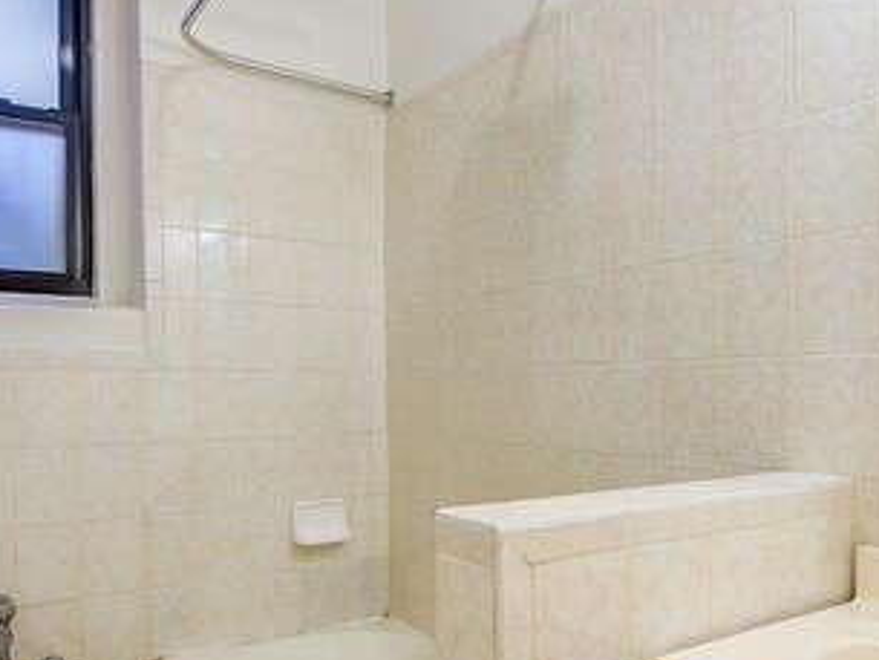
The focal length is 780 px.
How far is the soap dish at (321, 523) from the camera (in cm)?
256.6
